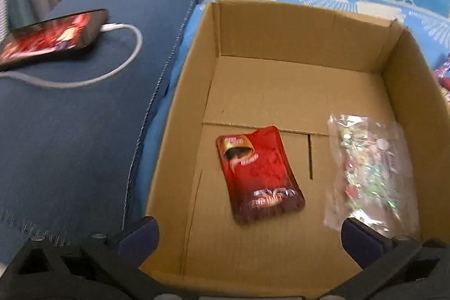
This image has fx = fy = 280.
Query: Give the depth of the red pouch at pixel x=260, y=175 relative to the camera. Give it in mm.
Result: 309 millimeters.
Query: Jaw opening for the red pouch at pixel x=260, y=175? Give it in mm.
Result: 75 millimeters.
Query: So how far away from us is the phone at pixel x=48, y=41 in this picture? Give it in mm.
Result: 232 millimeters.
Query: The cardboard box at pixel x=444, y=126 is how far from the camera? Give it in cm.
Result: 25.5 centimeters.
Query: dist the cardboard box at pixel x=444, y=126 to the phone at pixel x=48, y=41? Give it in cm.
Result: 44.9 centimeters.
